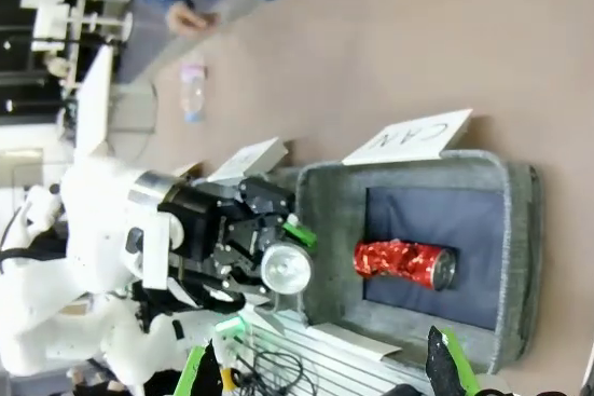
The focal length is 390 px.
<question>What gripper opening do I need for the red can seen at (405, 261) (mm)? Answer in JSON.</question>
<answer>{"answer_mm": 42}</answer>
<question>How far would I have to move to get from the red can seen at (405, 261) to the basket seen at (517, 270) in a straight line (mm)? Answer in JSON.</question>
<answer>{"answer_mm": 152}</answer>
